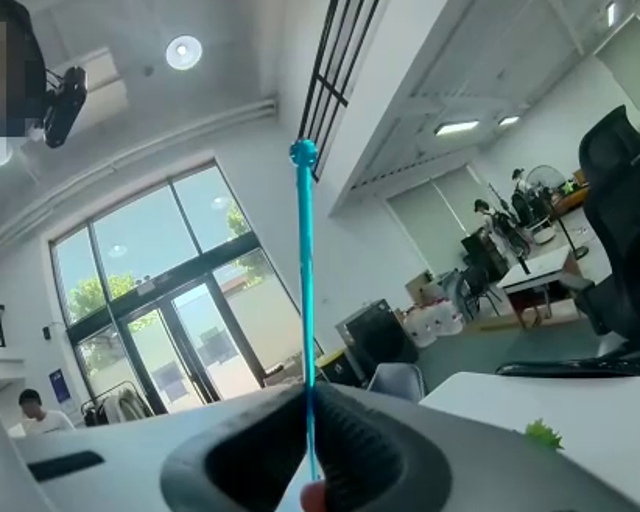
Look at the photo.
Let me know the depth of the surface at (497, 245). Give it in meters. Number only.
3.622
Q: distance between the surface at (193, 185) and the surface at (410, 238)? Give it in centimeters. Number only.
391.9
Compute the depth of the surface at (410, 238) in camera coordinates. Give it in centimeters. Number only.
402.3
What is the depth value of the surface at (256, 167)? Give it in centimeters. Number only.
387.7
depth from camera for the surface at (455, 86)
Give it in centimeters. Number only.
245.2
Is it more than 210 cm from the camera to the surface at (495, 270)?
Yes.
